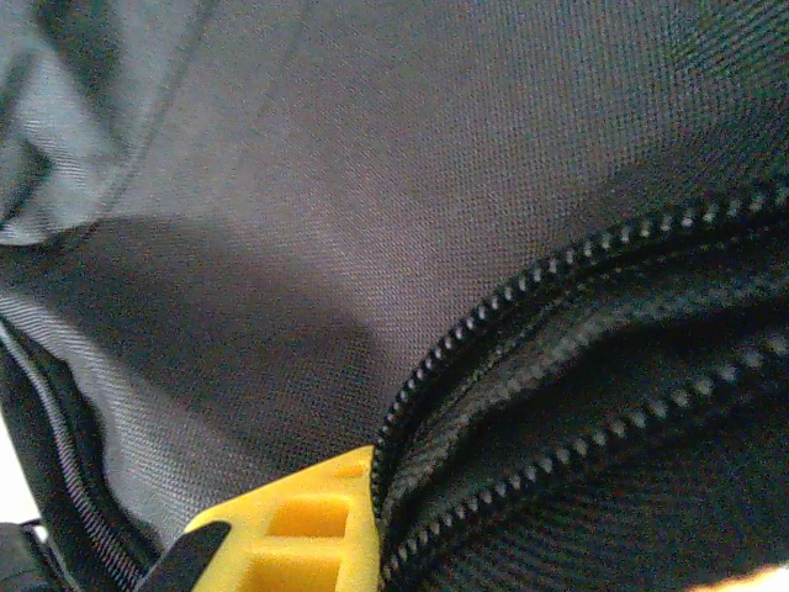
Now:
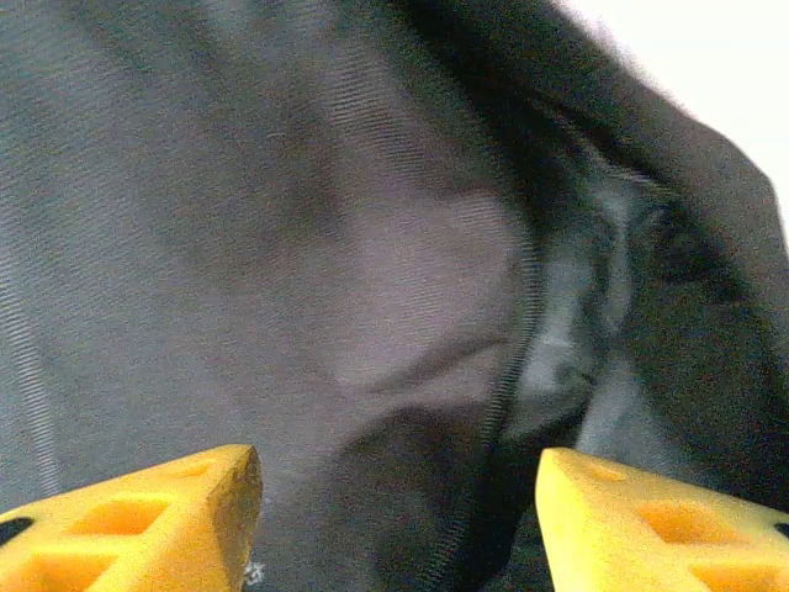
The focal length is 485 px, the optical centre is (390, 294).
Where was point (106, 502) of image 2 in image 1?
on the gripper
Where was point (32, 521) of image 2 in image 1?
on the gripper
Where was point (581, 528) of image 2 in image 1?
on the gripper
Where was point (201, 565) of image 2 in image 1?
on the gripper
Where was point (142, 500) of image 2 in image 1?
on the gripper
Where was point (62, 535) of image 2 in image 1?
on the gripper
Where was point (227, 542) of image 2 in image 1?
on the gripper
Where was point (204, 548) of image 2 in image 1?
on the gripper
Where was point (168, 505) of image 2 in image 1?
on the gripper
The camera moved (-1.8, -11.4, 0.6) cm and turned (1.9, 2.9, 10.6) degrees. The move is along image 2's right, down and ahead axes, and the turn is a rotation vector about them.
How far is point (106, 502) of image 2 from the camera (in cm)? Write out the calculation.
Match in image 1: it moves with the camera, so can't triangulate
Estimated depth ≈ 7.0 cm
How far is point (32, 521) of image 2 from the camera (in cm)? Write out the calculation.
Match in image 1: it moves with the camera, so can't triangulate
Estimated depth ≈ 6.4 cm
